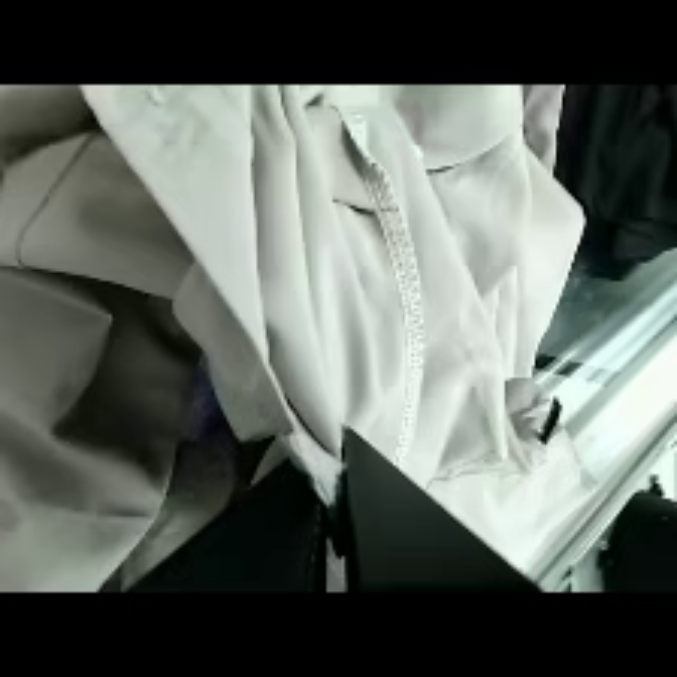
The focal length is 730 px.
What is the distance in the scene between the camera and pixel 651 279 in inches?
25.57

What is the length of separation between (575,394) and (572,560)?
0.13m

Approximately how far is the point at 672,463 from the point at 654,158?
289 millimetres

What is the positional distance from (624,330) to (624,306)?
0.069 feet

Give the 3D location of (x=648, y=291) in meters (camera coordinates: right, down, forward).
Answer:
(0.296, -0.052, 0.646)

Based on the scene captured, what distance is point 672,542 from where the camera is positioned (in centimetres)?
55.6

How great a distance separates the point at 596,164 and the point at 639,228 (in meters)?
0.09

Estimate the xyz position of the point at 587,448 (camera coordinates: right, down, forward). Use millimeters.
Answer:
(221, 80, 588)

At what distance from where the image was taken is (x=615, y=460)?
0.62 meters

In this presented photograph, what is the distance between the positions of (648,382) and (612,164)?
0.23 m

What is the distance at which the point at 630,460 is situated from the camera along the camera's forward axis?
2.095ft

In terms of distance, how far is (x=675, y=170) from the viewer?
568 millimetres

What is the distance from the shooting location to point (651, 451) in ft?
2.15

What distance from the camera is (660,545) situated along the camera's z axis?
0.56 meters

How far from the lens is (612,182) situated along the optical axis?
52.6 cm

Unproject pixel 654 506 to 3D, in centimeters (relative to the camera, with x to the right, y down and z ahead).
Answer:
(27.6, 12.8, 59.2)

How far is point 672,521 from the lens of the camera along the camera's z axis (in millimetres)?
570
